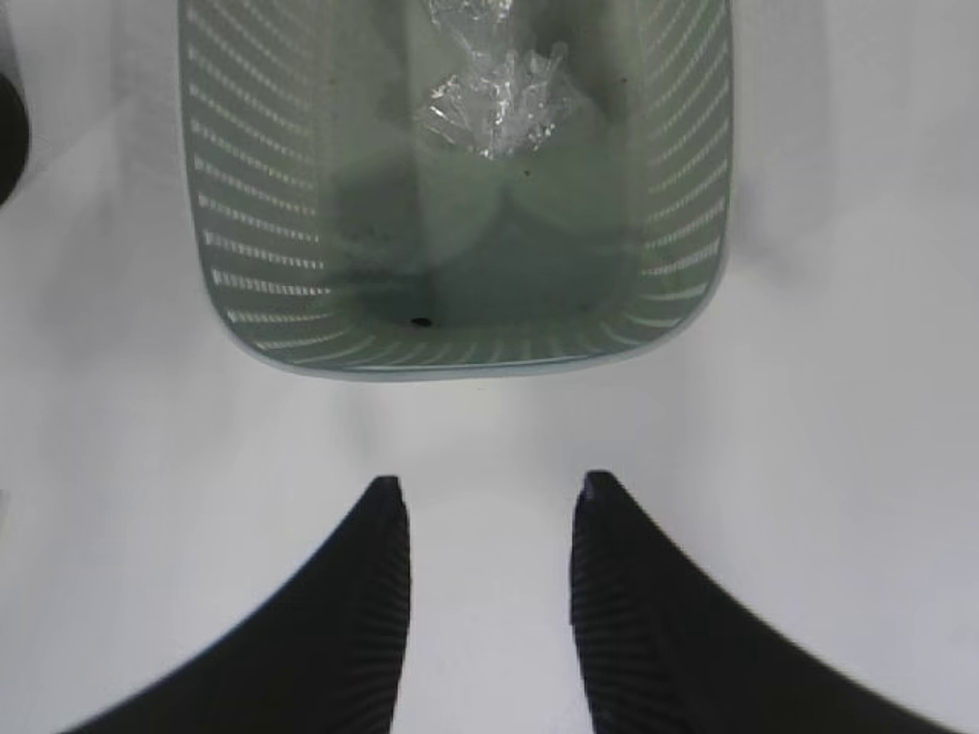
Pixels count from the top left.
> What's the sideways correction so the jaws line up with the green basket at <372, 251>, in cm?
4.2 centimetres to the left
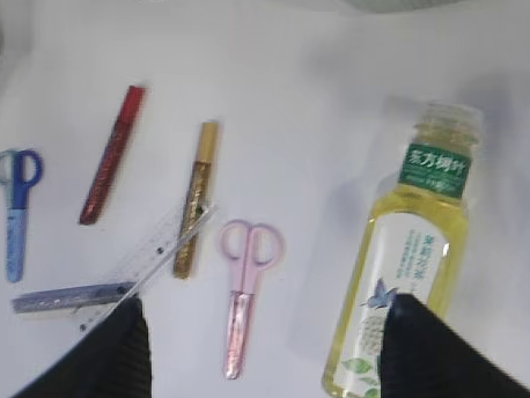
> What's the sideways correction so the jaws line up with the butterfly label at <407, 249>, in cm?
9.2 centimetres to the right
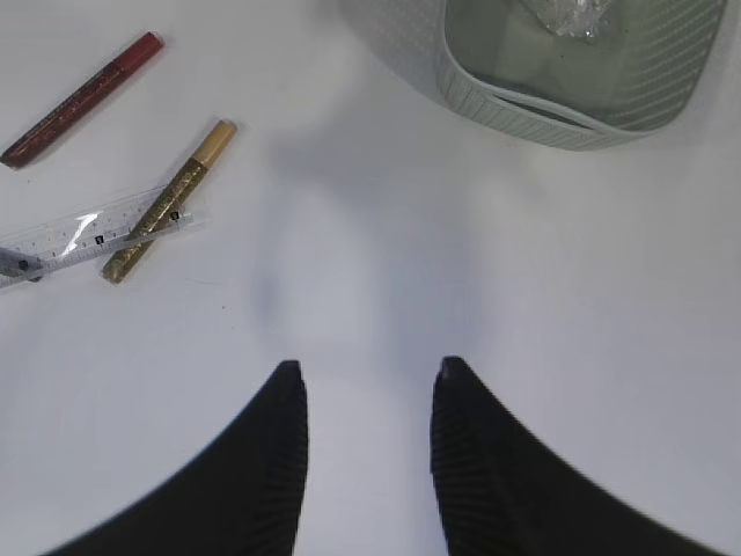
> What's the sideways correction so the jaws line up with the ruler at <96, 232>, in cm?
17.5 centimetres to the left
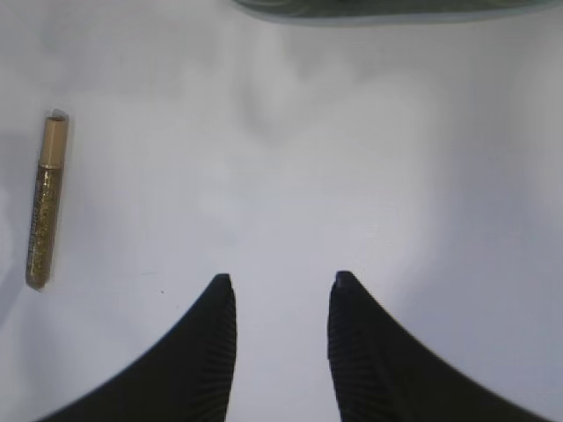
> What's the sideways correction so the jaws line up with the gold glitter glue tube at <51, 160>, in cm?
14.9 centimetres to the left
